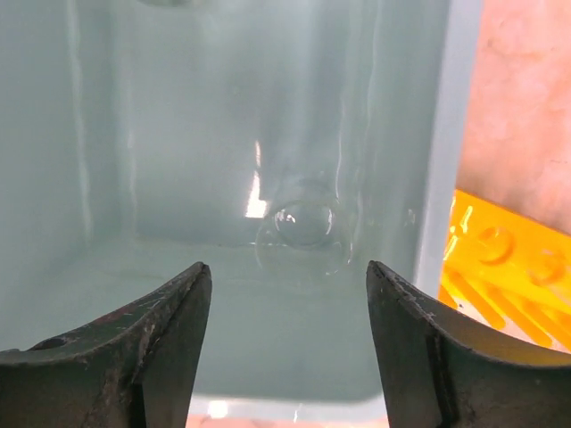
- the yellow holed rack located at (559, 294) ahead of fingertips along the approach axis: 2.0 cm
